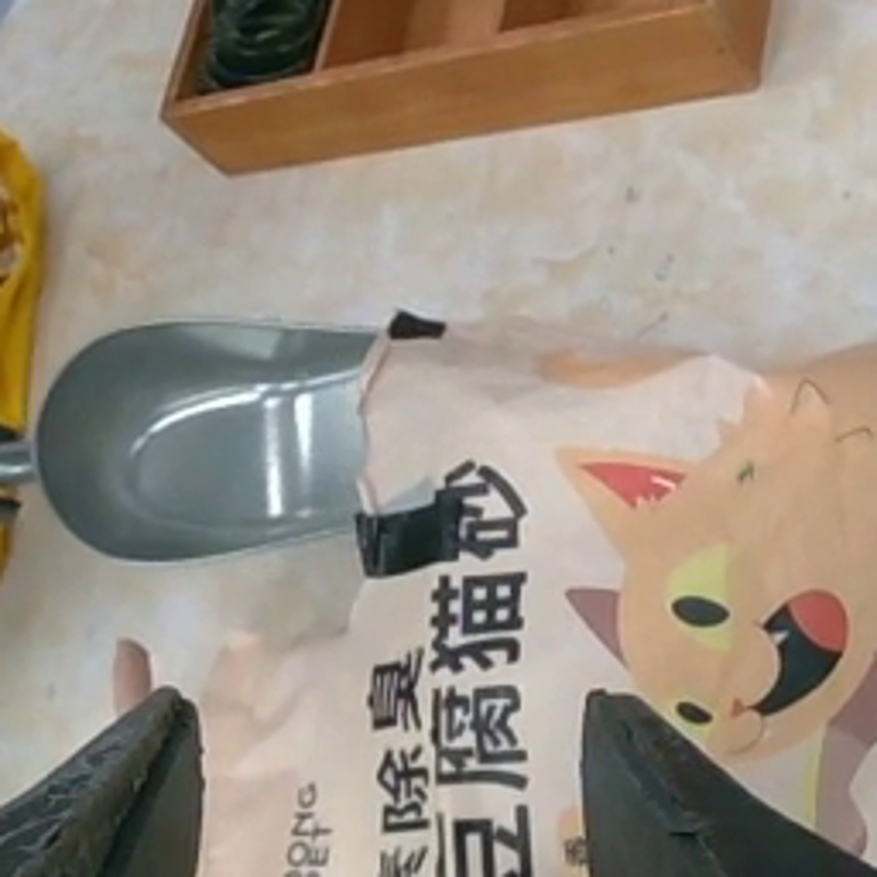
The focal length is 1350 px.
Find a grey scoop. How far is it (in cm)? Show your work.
Position in the image: (193, 436)
Endpoints: (205, 323), (205, 556)
Apparent size = 556 − 323 = 233 px
Real size ≈ 7.5 cm
Depth = focal length × real size / apparent size = 1350 × 7.5 / 233 = 43.5 cm
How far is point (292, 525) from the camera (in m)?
0.43
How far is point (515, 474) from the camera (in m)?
0.36
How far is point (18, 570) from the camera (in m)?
0.61
